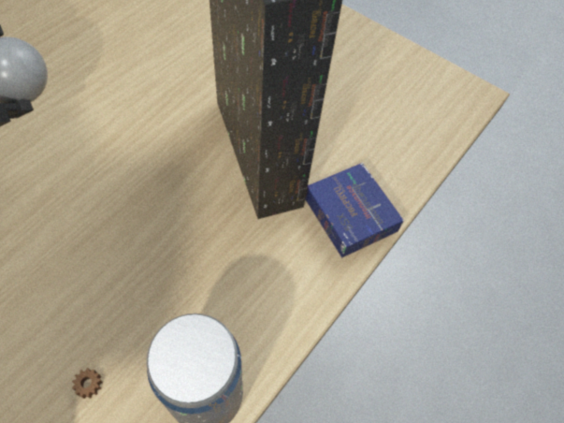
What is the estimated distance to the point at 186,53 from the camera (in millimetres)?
692

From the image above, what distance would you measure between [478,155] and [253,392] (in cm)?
121.6

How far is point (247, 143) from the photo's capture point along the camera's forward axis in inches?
20.11

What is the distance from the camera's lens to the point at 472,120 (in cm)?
66.0

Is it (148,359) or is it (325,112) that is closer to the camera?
(148,359)

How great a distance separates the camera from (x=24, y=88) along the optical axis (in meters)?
0.477

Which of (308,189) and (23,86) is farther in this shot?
(308,189)

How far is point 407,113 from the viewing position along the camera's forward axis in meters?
0.659

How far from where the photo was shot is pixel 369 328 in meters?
1.216

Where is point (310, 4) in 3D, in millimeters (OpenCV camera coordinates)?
(18, -136, 333)

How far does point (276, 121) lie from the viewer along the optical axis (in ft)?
1.403

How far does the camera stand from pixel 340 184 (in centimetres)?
56.6

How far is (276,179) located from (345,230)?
0.094 meters

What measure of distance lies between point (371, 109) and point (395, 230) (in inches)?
7.09

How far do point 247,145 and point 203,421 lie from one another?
26.0cm

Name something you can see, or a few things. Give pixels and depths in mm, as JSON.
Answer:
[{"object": "gear", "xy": [91, 387], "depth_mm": 461}, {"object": "ball", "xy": [9, 70], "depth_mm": 463}, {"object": "jar", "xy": [196, 371], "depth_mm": 349}, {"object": "box", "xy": [271, 51], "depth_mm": 357}]

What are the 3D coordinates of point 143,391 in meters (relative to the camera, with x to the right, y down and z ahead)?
(-0.129, 0.168, 0.473)
